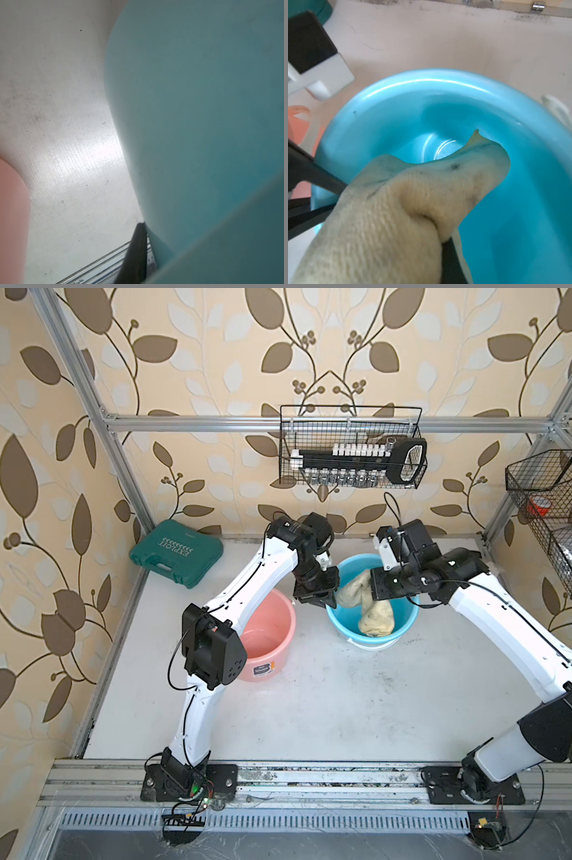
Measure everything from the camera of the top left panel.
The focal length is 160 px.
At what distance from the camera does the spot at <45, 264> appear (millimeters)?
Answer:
Depth: 310 millimeters.
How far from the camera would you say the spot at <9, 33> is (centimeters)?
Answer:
I'd estimate 17.2 centimeters.
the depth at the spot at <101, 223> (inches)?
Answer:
It's about 12.8 inches away.
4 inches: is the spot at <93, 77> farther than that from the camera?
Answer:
yes
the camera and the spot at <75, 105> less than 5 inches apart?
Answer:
no
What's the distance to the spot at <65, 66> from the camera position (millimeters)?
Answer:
Depth: 199 millimeters.
